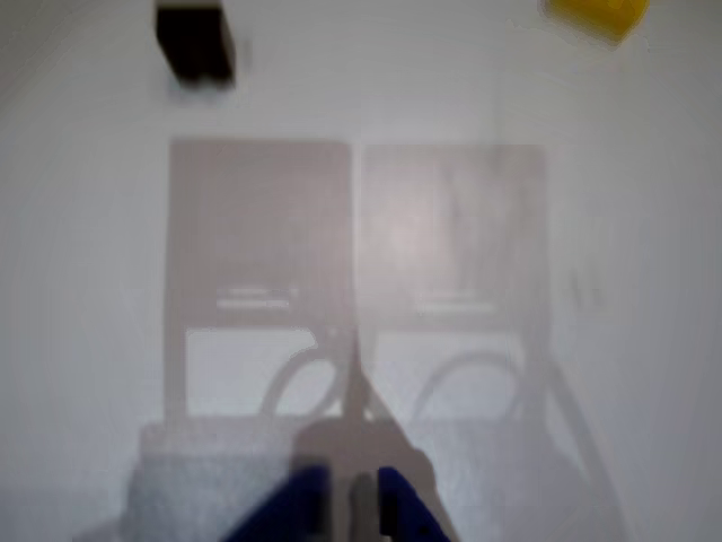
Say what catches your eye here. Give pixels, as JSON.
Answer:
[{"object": "black lego brick", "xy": [193, 42]}, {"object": "yellow lego brick", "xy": [598, 17]}, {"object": "white table", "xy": [632, 339]}]

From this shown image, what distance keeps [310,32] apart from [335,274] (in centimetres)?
10.1

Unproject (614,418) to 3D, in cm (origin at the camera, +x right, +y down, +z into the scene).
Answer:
(9.5, 5.3, 14.7)

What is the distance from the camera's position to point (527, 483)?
142 mm

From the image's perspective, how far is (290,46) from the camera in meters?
0.160

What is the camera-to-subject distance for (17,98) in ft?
0.504

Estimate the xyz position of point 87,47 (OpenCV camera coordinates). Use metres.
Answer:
(-0.110, -0.093, 0.157)

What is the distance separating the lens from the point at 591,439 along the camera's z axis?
0.145 metres

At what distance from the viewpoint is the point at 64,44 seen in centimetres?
15.7

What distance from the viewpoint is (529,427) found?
14.5 cm

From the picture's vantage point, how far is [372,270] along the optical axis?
150mm

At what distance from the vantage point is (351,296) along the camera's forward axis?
14.8cm

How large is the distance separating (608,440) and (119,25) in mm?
251

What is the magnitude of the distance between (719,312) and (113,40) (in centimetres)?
26.5

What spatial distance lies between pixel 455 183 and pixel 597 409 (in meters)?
0.101
